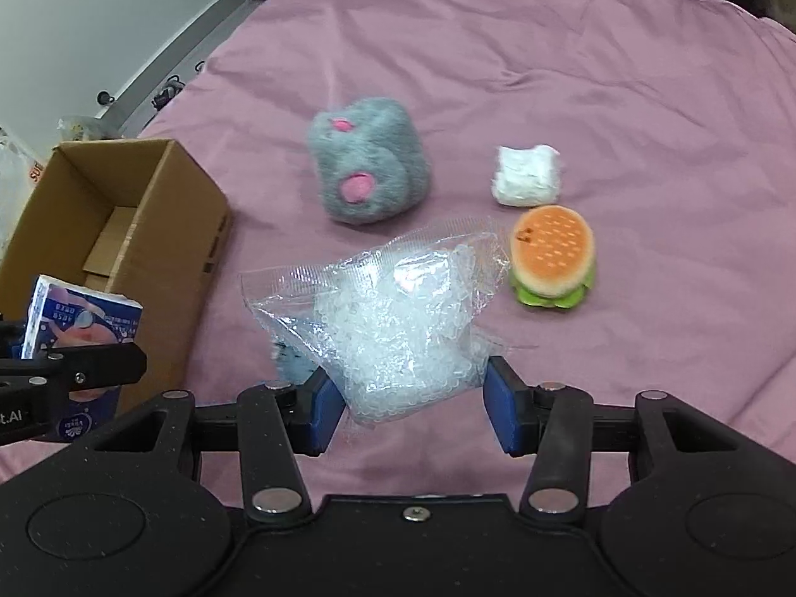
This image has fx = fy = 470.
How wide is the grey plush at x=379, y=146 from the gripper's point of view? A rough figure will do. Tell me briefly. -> Looks like 3 inches.
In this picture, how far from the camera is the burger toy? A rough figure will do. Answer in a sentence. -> The burger toy sits about 10 inches away.
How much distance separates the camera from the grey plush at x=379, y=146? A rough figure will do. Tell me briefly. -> 11 inches from the camera.
